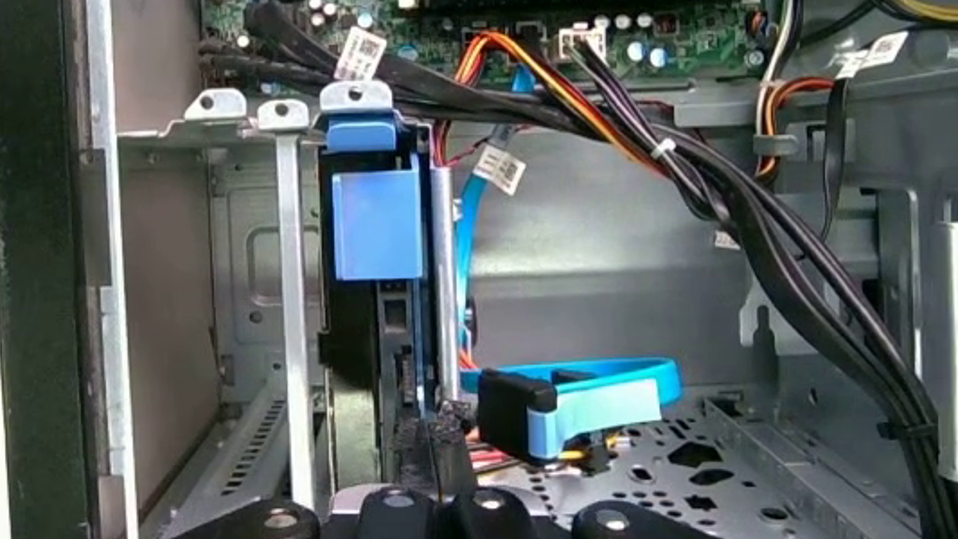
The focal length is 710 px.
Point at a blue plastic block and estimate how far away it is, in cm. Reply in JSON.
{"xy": [376, 203], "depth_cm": 17.2}
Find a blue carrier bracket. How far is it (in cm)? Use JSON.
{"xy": [536, 406], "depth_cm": 12.2}
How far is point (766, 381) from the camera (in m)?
0.321
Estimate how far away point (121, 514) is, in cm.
16.6
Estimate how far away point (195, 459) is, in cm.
25.7
